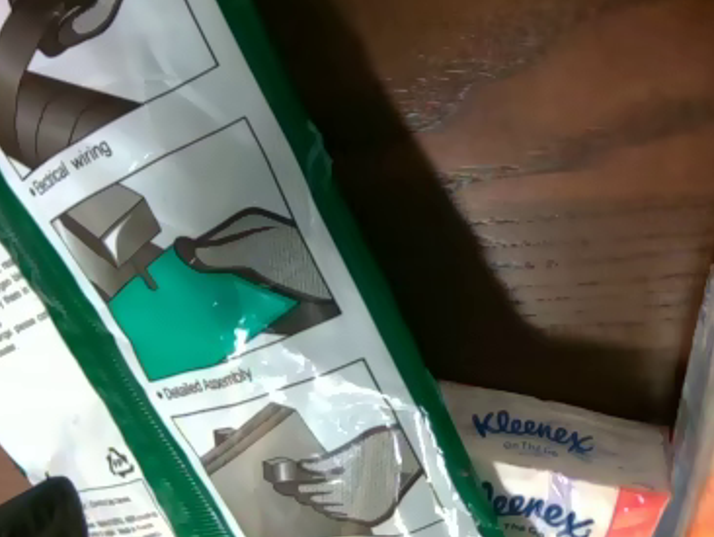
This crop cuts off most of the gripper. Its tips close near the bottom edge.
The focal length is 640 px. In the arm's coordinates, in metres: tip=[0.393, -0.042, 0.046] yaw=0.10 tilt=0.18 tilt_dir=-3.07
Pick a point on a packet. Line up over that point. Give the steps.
Packet: pixel (114, 256)
Spot straight below the gripper: (414, 419)
Offset right in the image ≈ -0.060 m
Offset up in the image ≈ 0.027 m
Image right, in the arm's axes = (cos(yaw), sin(yaw)) = (cos(0.10), sin(0.10)) = (0.995, 0.100)
Image up, in the arm's axes = (-sin(yaw), cos(yaw)) = (-0.100, 0.995)
Move = offset right · image right + offset up · image up = -0.060 · (0.995, 0.100) + 0.027 · (-0.100, 0.995) = (-0.062, 0.021) m
Target = tip + move = (0.393, -0.042) + (-0.062, 0.021) = (0.331, -0.021) m
Length of the move = √((-0.062)² + 0.021²) = 0.065 m
Already lined up (within 0.02 m)? 0.065 ≥ 0.02, so no
